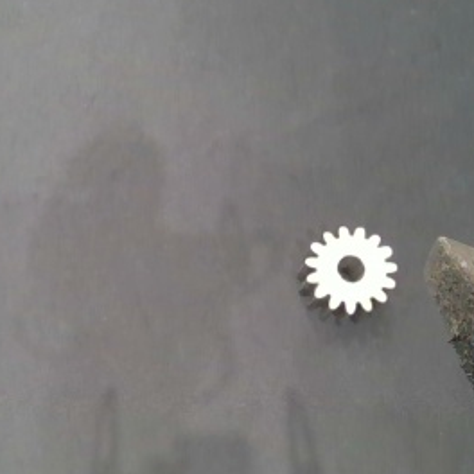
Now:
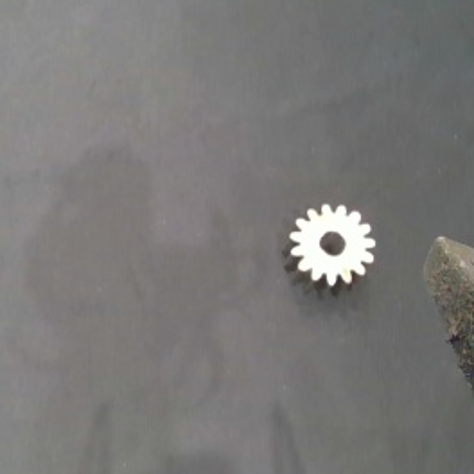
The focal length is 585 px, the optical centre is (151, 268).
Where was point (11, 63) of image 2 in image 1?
[7, 79]
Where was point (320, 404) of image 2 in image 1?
[340, 438]
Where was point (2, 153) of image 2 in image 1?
[0, 175]
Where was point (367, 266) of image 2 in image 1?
[388, 292]
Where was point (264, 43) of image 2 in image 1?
[274, 50]
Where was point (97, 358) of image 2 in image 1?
[104, 392]
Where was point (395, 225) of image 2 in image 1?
[417, 242]
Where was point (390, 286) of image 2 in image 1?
[412, 310]
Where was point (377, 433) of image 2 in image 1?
[402, 468]
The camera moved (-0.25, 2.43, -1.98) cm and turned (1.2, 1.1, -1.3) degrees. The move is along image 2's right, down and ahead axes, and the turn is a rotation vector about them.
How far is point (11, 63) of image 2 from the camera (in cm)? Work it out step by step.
In image 1: (7, 79)
Lens distortion: small
Without the rotation = (7, 79) rotated by (-1.2, -1.1, 1.3) degrees = (0, 88)
Disparity in y = 88 - 63 = 25 px
Pixels from centre = 88 - 268 = -180 px
Depth = (focal length * move down - pixels from centre * move ahead) / disparity = (585 * 2.43 - (-180) * (-1.98)) / 25 = (1421.55 - 356.4) / 25 = 1065.15 / 25 = 42.6 cm
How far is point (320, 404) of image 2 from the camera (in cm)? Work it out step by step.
In image 1: (340, 438)
Lens distortion: small
Without the rotation = (340, 438) rotated by (-1.2, -1.1, 1.3) degrees = (325, 454)
Disparity in y = 454 - 404 = 50 px
Pixels from centre = 454 - 268 = 186 px
Depth = (focal length * move down - pixels from centre * move ahead) / disparity = (585 * 2.43 - 186 * (-1.98)) / 50 = (1421.55 - (-368.28)) / 50 = 1789.83 / 50 = 35.8 cm
